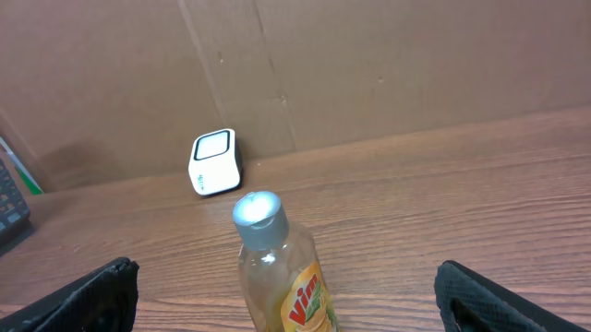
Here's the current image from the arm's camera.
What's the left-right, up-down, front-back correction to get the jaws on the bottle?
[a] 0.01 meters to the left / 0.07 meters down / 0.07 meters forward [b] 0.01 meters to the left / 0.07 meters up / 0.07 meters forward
[a] 0.01 meters to the left / 0.07 meters down / 0.07 meters forward

